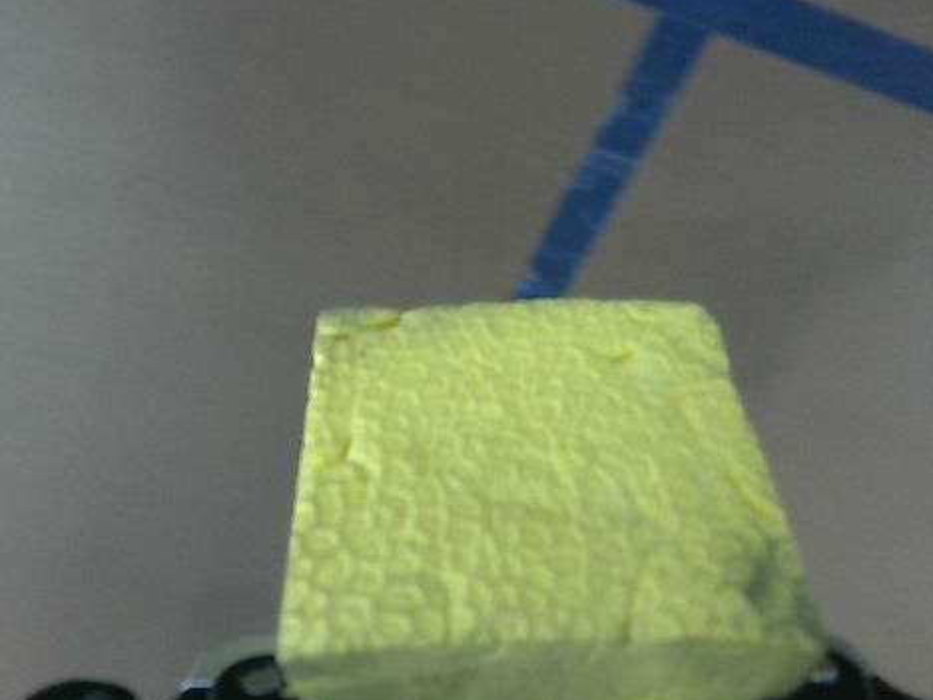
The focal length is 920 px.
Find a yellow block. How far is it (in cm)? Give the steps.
Pixel: (543, 509)
Edges: (294, 513), (784, 513)
Size in pixels = 784 − 294 = 490 px
Physical size ≈ 5.9 cm
Distance = focal length × physical size ÷ size in pixels = 920 × 5.9 ÷ 490 = 11.1 cm
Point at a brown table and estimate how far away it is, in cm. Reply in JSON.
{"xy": [94, 170], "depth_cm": 16.2}
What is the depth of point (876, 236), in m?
0.175
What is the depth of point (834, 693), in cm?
10.6
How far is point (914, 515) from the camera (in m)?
0.216
